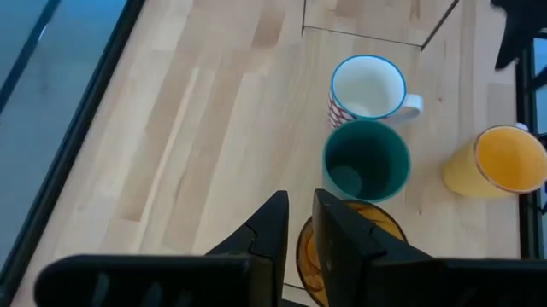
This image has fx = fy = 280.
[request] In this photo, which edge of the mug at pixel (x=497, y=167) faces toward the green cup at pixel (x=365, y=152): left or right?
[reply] Left.
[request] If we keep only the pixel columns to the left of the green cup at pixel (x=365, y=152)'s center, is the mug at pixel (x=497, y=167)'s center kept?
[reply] No.
